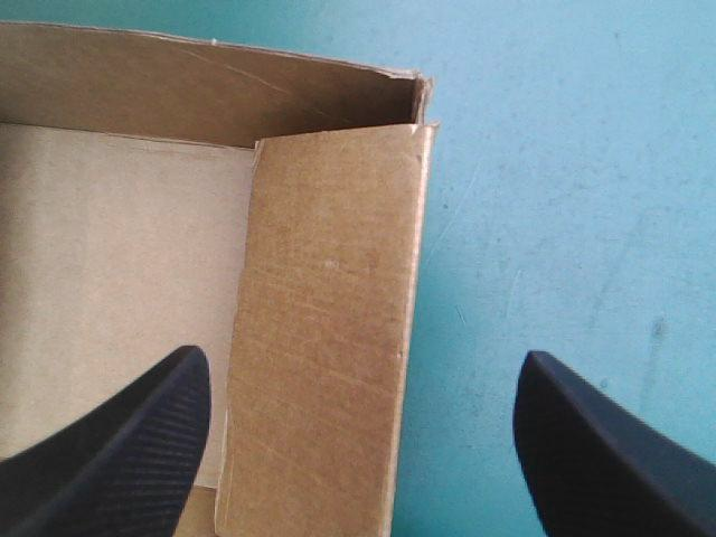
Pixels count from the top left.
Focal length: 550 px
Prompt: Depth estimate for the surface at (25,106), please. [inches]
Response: Close to 10.1 inches.

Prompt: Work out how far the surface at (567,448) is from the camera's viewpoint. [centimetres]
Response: Around 9.6 centimetres.

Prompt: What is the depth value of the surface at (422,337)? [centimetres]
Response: 28.2 centimetres from the camera.

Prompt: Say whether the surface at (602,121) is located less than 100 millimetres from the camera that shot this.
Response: No

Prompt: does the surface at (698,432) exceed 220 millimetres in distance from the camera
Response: Yes

